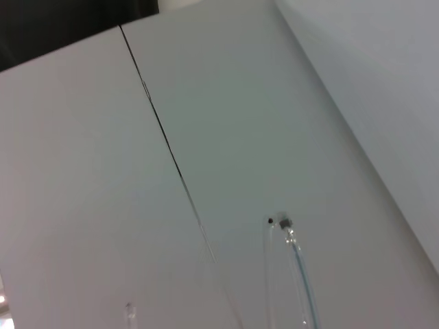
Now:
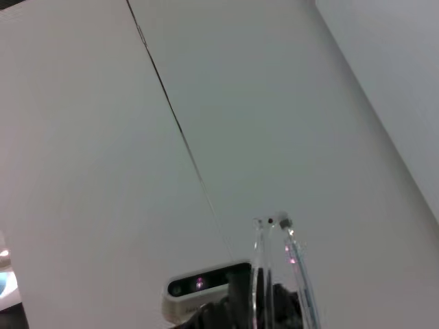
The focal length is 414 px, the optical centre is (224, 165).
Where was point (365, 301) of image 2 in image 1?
out of view
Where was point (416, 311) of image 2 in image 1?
out of view
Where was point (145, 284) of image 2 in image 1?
out of view
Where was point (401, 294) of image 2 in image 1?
out of view
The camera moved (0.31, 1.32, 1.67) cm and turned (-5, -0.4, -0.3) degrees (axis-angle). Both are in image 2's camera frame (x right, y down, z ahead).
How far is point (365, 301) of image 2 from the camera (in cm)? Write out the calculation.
Same point in image 1: out of view, so can't triangulate
Depth ≈ 73.2 cm
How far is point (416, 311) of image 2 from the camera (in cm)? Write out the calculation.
Same point in image 1: out of view, so can't triangulate
Depth ≈ 72.6 cm
